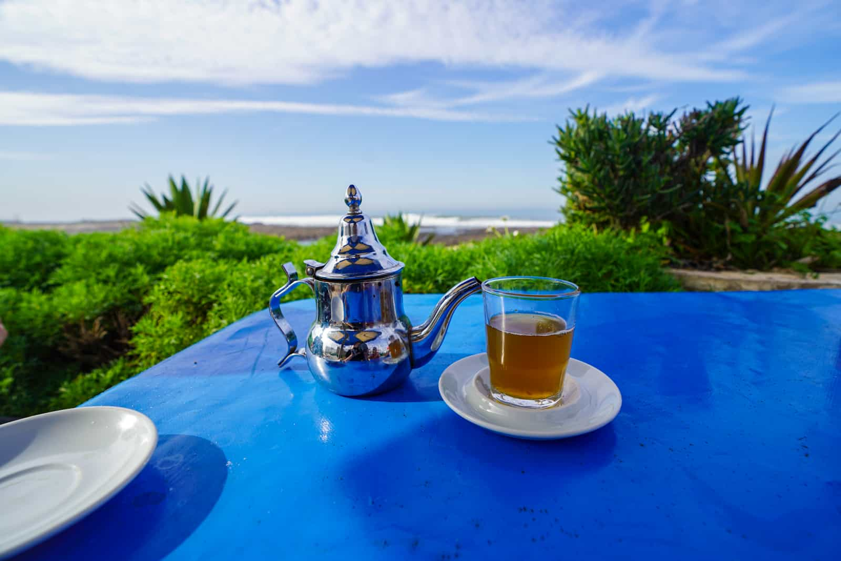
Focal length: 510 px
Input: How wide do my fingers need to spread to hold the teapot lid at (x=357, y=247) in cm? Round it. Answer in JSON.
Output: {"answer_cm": 7}
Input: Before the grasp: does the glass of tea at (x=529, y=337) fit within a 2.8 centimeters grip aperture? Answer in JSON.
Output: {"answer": false}
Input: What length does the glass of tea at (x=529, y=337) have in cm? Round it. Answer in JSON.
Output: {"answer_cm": 10}
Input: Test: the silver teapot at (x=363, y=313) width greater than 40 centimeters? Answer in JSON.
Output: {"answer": false}
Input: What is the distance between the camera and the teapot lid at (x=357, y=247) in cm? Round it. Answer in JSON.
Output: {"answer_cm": 41}
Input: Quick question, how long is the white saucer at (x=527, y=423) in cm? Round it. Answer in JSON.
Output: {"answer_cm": 13}
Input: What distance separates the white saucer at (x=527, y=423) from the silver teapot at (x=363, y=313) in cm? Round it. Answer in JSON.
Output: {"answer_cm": 15}
